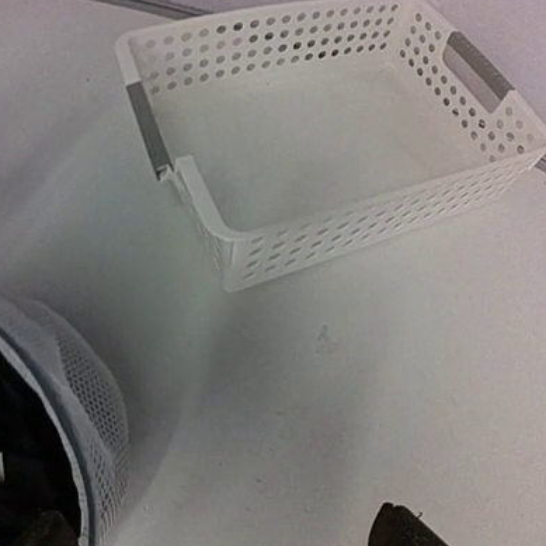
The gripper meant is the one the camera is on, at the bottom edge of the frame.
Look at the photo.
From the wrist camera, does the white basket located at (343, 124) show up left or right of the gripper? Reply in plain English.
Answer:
In the photo, the white basket located at (343, 124) is found to the right of the gripper.
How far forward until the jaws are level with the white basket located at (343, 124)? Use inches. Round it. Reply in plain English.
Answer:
The approach-axis offset between the TCP and the white basket located at (343, 124) is 14 in.
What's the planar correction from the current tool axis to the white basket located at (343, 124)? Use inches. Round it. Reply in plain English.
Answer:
Aligning the claw with the white basket located at (343, 124) in the gripper's own frame takes 4 in to the right and 2 in up.
